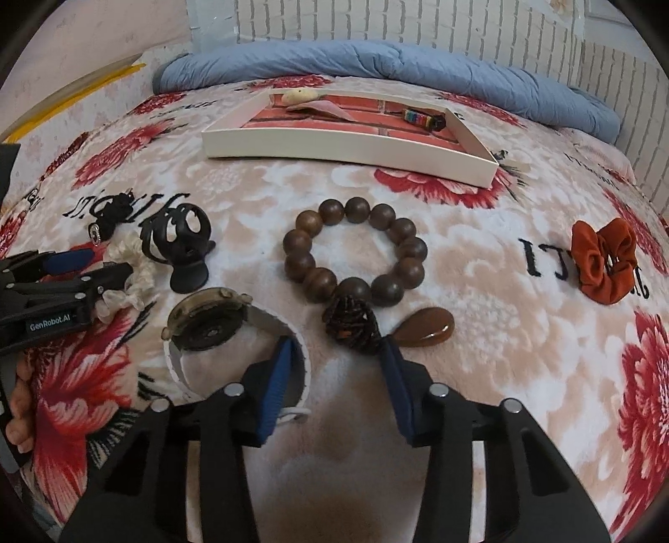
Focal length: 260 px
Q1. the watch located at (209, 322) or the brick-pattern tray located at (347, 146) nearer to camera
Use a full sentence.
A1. Comparing how far the watch located at (209, 322) and the brick-pattern tray located at (347, 146) are from the camera, the nearer is the watch.

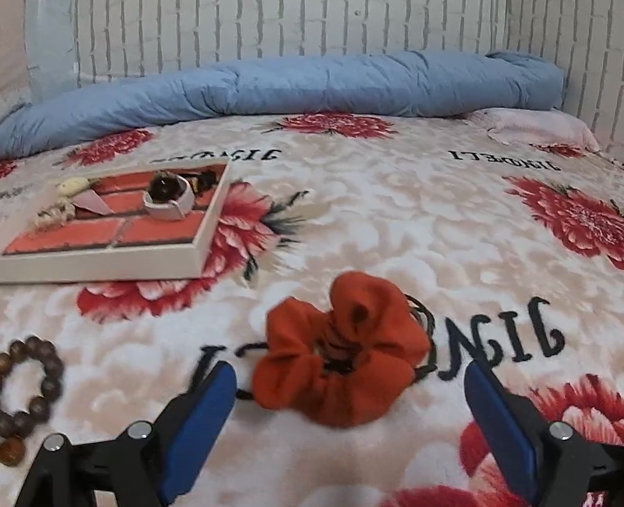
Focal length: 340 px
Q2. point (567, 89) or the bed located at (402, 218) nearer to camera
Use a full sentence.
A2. Comparing how far point (567, 89) and the bed located at (402, 218) are from the camera, the nearer is the bed located at (402, 218).

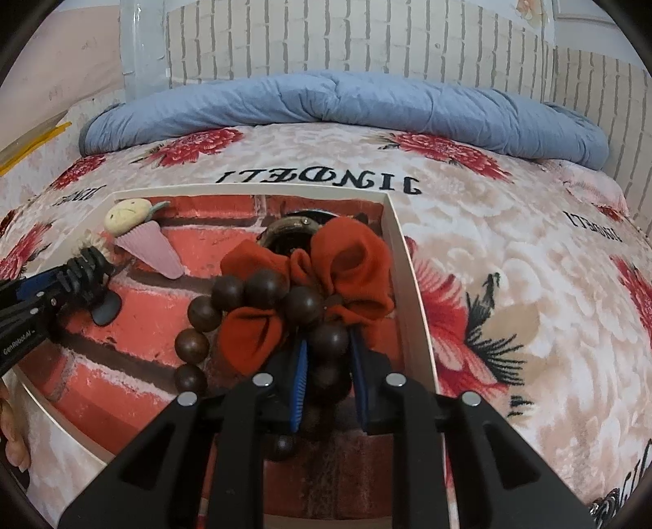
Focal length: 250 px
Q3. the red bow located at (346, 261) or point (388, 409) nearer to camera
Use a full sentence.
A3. Comparing how far the red bow located at (346, 261) and point (388, 409) are from the camera, the nearer is point (388, 409).

